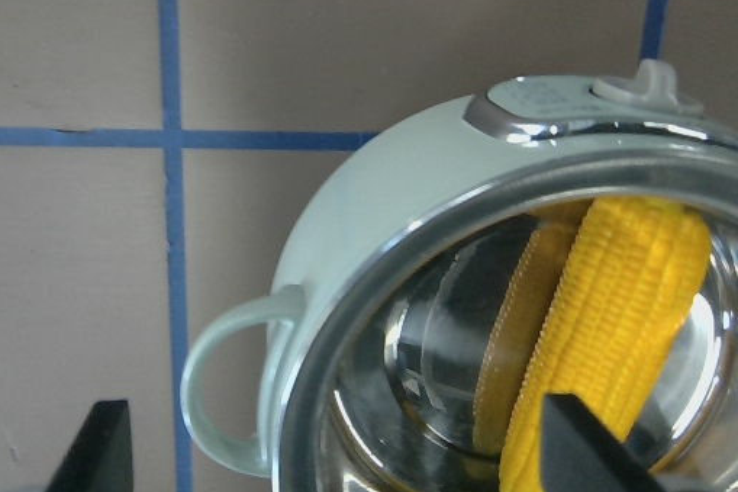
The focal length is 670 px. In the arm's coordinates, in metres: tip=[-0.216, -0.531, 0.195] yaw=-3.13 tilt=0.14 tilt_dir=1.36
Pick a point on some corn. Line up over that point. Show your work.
Corn: pixel (606, 314)
Going straight down, the gripper lands at: (321, 291)
Offset right in the picture ≈ 0.114 m
Offset up in the picture ≈ -0.025 m
Picture right, in the arm's axes = (cos(yaw), sin(yaw)) = (cos(-3.13), sin(-3.13)) = (-1.000, -0.012)
Picture up, in the arm's axes = (-sin(yaw), cos(yaw)) = (0.012, -1.000)
Move = offset right × picture right + offset up × picture up = 0.114 × (-1.000, -0.012) + (-0.025) × (0.012, -1.000) = (-0.114, 0.024) m
Target = tip + move = (-0.216, -0.531) + (-0.114, 0.024) = (-0.330, -0.507) m
Length of the move = √((-0.114)² + 0.024²) = 0.116 m
Lined up before moving (within 0.02 m)? 0.116 ≥ 0.02, so no
